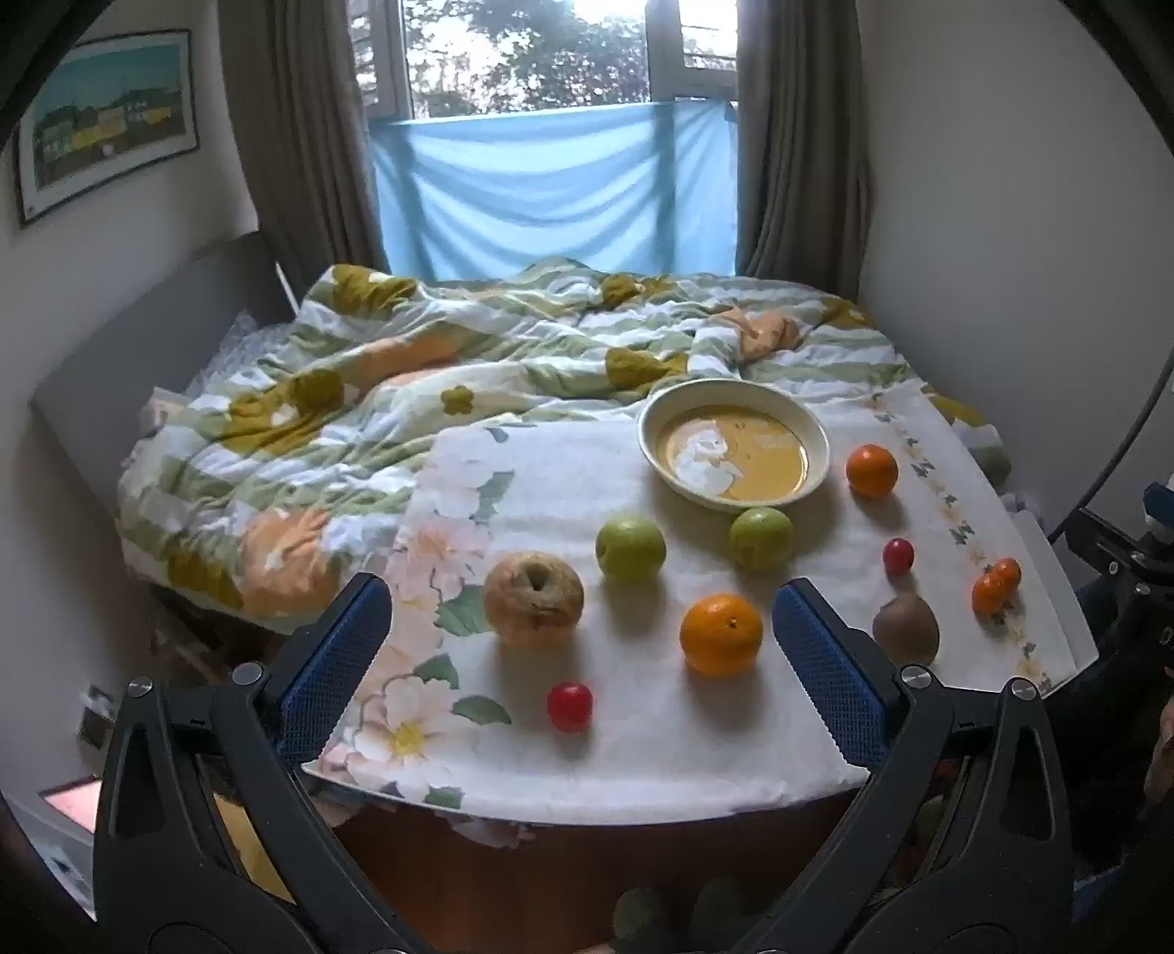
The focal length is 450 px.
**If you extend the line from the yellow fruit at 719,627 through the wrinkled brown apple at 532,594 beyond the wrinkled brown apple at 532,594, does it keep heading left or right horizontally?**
Left.

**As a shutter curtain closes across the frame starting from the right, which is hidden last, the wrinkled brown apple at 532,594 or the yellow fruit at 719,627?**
The wrinkled brown apple.

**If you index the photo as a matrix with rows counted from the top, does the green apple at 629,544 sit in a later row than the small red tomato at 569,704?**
No.

